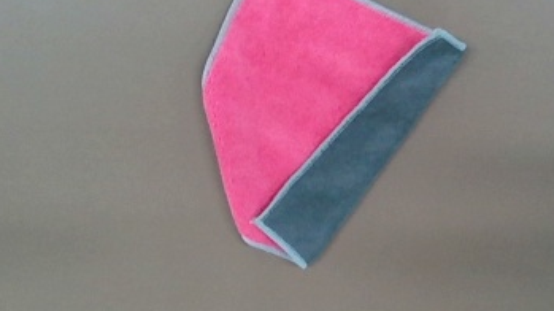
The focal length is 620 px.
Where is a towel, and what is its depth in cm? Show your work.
Pixel: (319, 78)
Endpoints: (203, 71), (389, 157)
Size in the image = √((389 - 203)² + (157 - 71)²) = 205 px
Physical size ≈ 18.0 cm
Depth = focal length · physical size / size in the image = 620 · 18.0 / 205 = 54.4 cm
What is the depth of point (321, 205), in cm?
56.0
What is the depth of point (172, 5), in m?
0.527
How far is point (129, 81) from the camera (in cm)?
54.0
